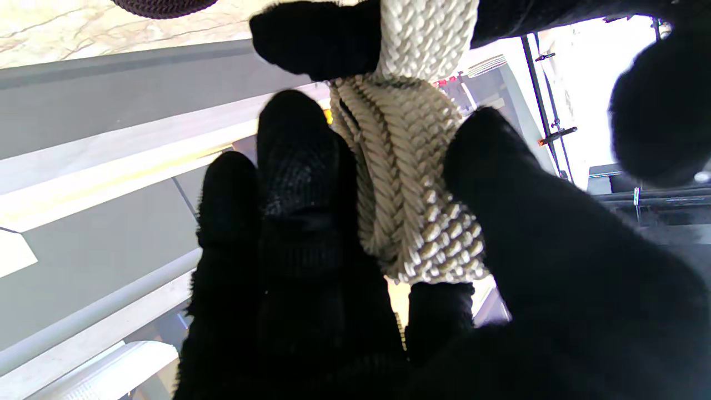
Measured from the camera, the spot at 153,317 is 0.314 meters away.
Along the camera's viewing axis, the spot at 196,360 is 0.083 meters out.
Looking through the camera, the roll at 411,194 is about 0.084 meters away.
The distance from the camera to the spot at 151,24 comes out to 0.315 meters.
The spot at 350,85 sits 0.102 meters from the camera.
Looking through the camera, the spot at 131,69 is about 0.352 meters away.
